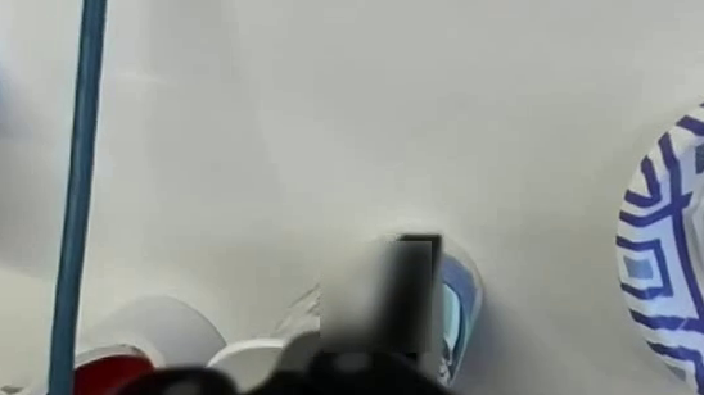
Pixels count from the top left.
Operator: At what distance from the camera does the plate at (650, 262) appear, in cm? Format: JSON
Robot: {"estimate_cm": 34.9}
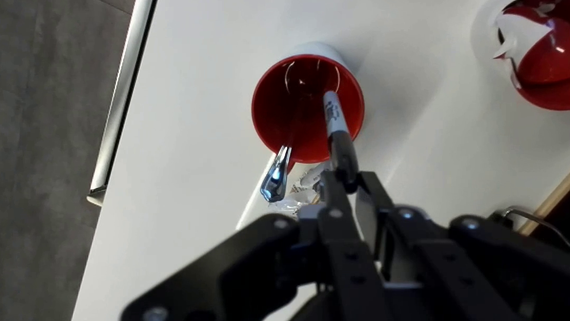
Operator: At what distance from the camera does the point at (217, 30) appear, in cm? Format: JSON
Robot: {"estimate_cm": 39.4}
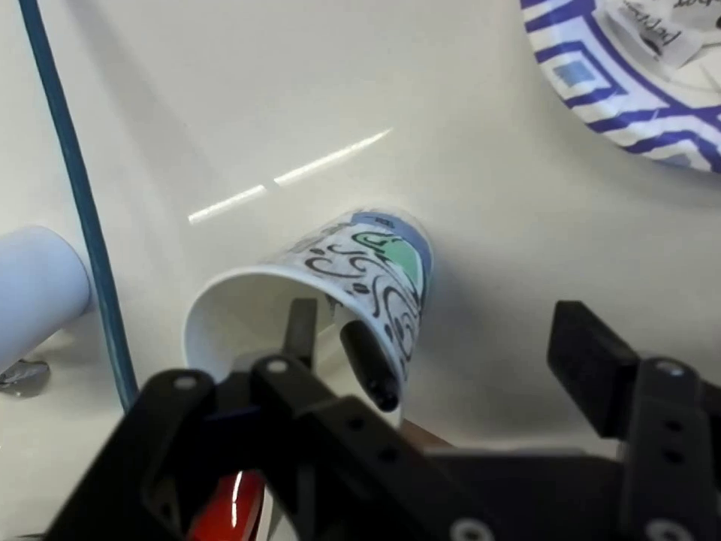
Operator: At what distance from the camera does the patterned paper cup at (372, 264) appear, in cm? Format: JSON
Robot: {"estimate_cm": 20.6}
